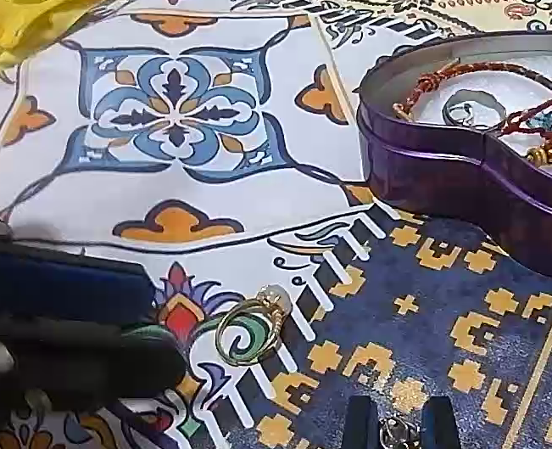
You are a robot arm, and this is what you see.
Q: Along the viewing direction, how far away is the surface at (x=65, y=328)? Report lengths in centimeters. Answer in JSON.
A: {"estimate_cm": 10.8}
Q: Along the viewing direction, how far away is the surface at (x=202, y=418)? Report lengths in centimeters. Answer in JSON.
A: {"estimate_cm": 12.9}
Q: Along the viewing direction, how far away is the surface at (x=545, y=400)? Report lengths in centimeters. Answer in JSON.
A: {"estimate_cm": 10.9}
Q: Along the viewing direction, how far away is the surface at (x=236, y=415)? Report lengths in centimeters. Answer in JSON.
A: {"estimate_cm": 12.9}
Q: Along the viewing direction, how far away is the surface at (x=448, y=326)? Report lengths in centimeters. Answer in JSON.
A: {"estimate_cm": 13.2}
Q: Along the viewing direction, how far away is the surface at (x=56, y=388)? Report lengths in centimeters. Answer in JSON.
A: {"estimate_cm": 9.8}
